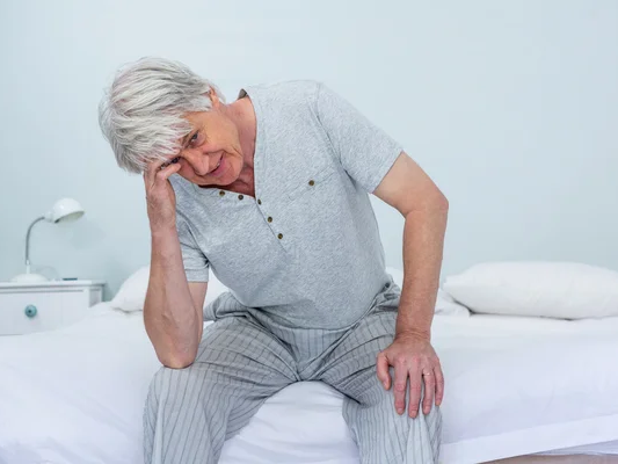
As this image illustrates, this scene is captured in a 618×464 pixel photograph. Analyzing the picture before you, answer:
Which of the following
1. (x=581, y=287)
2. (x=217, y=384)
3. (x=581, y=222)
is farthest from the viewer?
(x=581, y=222)

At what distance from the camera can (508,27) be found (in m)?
2.95

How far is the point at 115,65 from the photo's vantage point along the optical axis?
312 cm

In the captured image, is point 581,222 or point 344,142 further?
point 581,222

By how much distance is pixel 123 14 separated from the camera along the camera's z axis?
3102 mm

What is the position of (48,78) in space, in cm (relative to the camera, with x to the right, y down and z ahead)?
(-113, -67, 312)

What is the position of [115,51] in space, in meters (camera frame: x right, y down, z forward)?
(-0.84, -0.78, 3.11)

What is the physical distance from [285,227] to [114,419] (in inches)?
17.3

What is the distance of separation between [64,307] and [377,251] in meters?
1.74

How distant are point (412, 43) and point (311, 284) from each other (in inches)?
76.6

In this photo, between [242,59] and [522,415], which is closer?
[522,415]

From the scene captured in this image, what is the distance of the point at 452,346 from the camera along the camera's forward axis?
157 centimetres

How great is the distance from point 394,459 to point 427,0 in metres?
2.37

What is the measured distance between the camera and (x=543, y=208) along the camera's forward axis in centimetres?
290

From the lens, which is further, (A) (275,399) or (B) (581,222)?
(B) (581,222)

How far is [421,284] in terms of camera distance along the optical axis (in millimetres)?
1221

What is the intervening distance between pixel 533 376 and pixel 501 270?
47.1 inches

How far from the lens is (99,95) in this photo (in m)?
3.10

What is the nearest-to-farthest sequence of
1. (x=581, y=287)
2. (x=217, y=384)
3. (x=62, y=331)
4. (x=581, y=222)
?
(x=217, y=384)
(x=62, y=331)
(x=581, y=287)
(x=581, y=222)

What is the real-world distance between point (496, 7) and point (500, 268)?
118cm

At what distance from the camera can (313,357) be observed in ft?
4.51

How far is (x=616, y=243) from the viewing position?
2.89 metres

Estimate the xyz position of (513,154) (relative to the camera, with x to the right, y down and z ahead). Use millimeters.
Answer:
(835, -315, 2922)
